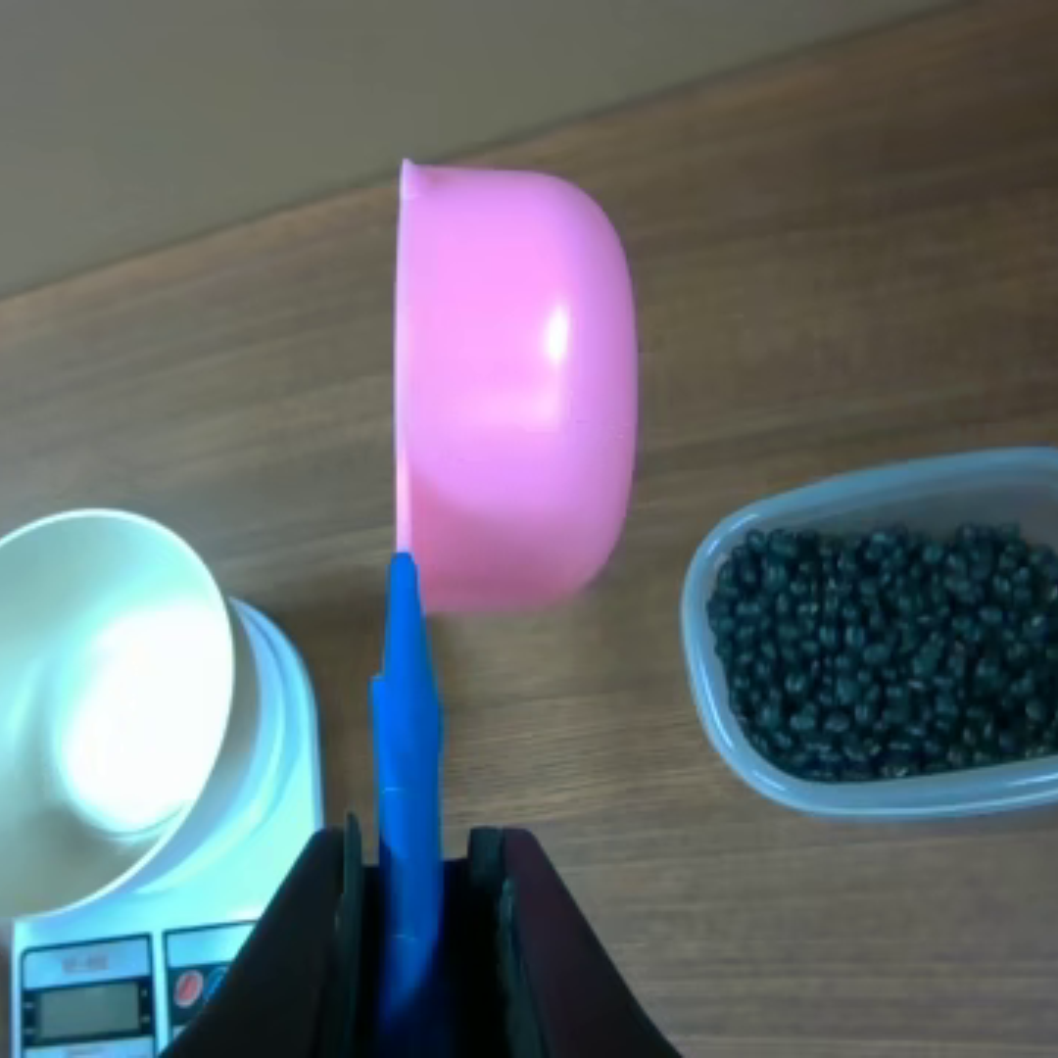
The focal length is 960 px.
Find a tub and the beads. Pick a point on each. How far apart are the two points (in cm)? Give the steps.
Tub: at (944, 777), depth ≈ 31.0 cm
Beads: at (918, 648), depth ≈ 34.6 cm
Gap across the image ≈ 3.9 cm
Depth gap = 34.6 - 31.0 = 3.6 cm
Distance = √(gap across the image² + depth gap²) = √(3.9² + 3.6²) = 5.3 cm
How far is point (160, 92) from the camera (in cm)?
51.4
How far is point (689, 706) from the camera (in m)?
0.41
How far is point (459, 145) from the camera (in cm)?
56.5
